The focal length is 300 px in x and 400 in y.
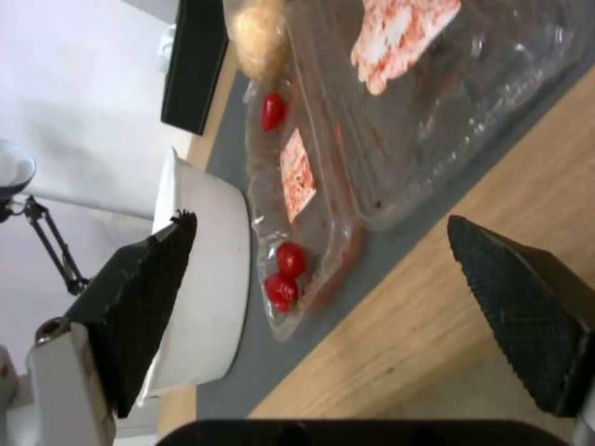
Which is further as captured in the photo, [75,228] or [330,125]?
[75,228]

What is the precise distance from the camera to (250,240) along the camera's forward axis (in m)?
0.349

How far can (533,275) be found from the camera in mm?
80

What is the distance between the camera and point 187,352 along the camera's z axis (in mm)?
308

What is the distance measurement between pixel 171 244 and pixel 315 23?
0.194m

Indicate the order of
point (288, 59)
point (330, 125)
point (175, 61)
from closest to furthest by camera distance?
point (330, 125) < point (288, 59) < point (175, 61)

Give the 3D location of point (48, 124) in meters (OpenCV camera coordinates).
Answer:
(-0.656, -0.186, 0.783)

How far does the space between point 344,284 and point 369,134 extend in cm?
7.8

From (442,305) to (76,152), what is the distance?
3.296 feet

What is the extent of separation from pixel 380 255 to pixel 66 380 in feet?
0.514

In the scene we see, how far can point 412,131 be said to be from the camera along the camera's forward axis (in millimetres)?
160

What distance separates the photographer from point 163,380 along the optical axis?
1.034ft

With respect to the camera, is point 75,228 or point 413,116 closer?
point 413,116

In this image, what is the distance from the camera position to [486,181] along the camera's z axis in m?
0.135

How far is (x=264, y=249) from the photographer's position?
0.238 meters

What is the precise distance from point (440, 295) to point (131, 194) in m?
1.040

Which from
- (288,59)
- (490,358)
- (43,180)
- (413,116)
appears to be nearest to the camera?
(490,358)

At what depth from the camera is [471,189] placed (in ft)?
0.458

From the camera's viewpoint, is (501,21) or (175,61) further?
(175,61)

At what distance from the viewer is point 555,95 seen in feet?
0.379

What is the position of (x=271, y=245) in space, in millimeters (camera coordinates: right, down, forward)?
(-22, 15, 237)

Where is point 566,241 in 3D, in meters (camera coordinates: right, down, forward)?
(0.094, 0.006, 0.106)

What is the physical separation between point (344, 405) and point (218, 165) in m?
0.426
